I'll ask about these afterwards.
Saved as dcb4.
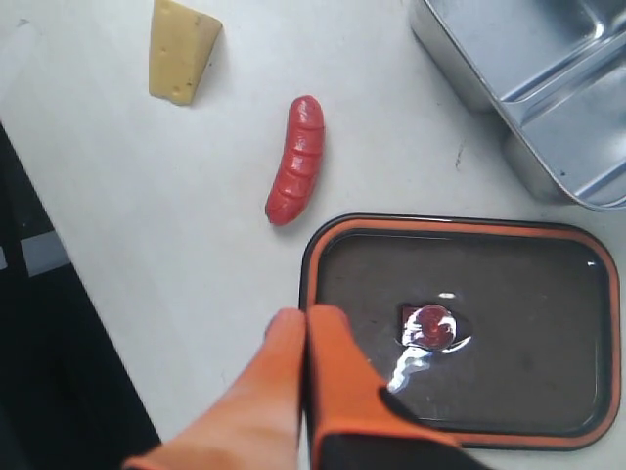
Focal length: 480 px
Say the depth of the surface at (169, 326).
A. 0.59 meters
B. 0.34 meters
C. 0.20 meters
B.
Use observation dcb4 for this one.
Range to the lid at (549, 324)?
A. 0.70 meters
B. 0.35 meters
B.
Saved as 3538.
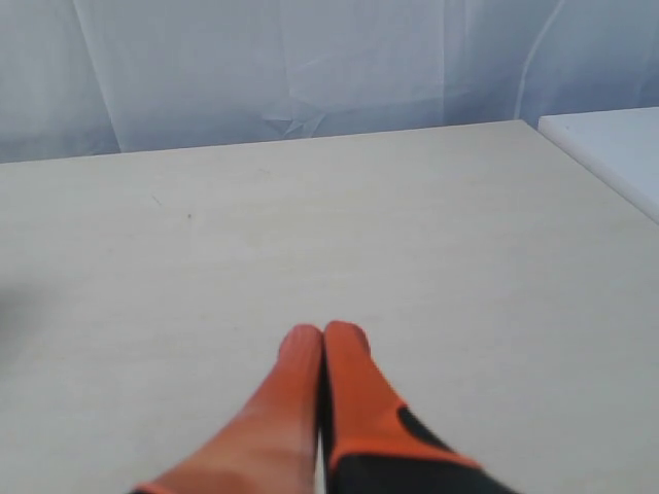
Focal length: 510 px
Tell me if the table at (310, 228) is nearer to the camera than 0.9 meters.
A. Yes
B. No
A.
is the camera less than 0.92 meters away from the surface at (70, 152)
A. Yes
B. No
A.
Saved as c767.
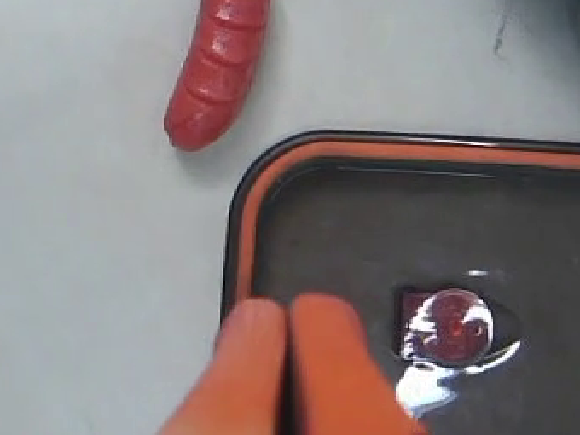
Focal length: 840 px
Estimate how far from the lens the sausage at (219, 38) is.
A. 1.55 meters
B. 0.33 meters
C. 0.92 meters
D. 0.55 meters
B.
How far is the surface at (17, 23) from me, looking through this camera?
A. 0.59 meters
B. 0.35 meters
B.
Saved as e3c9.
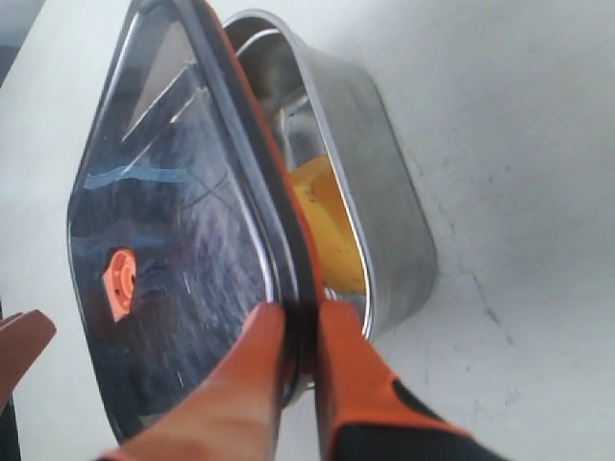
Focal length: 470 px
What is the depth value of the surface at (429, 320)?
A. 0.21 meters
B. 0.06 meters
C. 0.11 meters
A.
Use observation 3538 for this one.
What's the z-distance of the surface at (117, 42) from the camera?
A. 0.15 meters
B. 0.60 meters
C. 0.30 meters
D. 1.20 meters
B.
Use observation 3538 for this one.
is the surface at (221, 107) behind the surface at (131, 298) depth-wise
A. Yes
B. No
A.
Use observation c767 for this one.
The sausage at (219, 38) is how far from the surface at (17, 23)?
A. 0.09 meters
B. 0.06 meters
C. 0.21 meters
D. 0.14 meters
A.
